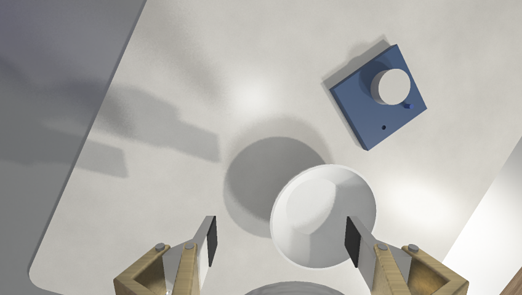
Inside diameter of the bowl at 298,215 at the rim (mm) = 90
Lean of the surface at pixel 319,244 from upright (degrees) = 44
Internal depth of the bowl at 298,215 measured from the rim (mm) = 24
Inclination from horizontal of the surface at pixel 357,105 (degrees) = 0
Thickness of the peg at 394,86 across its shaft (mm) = 29
